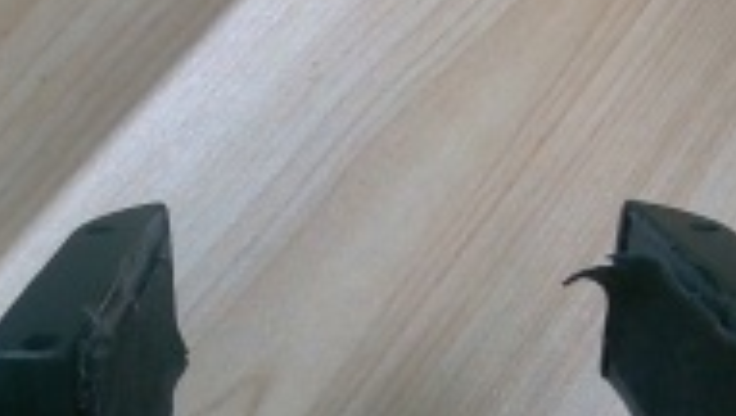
Would the point at (x=595, y=306) be more than 30 cm from the camera in this shot? Answer in JSON.
=> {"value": false}
From the camera, how far is the point at (x=113, y=1)? (in centimeters) A rough figure will do. Answer in JSON.
=> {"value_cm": 17}
Estimate the real-world distance between the point at (x=333, y=367) and the point at (x=113, y=1). (in centimeters) A rough figure will do. Answer in JSON.
=> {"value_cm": 9}
Okay, the point at (x=13, y=379) versus the point at (x=36, y=113): which one's closer to the camera? Answer in JSON.
=> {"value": "point at (x=13, y=379)"}
Let me know the depth of the point at (x=333, y=367). (in centimeters) A rough figure will do. Answer in JSON.
=> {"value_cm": 14}
